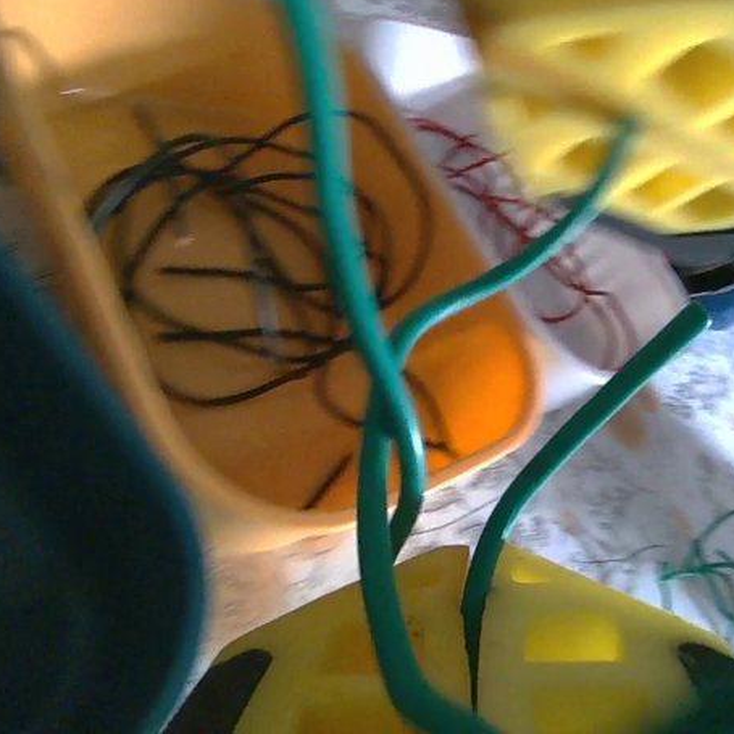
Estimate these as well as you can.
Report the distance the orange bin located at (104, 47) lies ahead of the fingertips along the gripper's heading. Around 8.8 in.
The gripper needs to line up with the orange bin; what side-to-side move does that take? 6.1 in left.
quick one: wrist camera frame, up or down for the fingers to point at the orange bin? Up.
